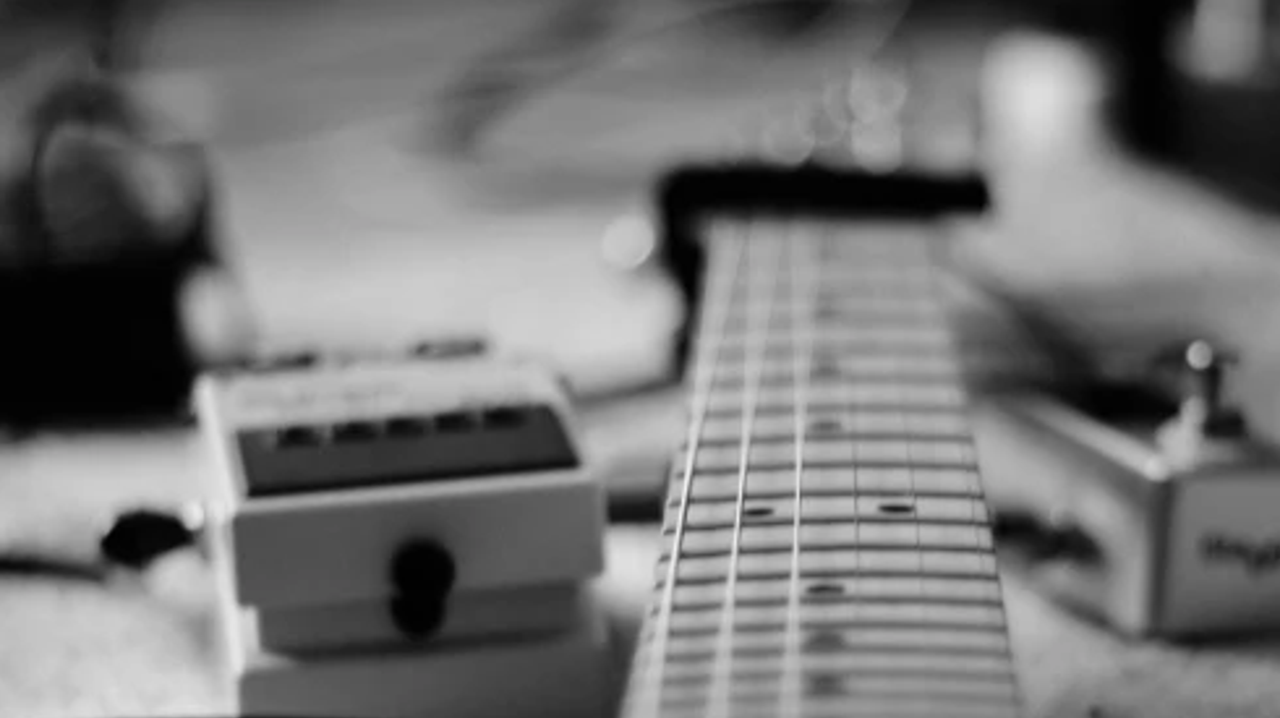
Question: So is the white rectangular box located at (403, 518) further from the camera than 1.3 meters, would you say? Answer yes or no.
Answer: No.

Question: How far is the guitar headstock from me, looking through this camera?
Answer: 0.753 meters.

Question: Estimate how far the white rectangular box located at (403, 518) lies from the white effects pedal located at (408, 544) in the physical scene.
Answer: 0.005 meters.

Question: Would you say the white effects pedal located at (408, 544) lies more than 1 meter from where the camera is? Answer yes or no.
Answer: No.

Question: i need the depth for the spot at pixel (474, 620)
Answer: 0.604 meters.

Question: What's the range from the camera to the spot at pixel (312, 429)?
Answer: 0.605 meters.

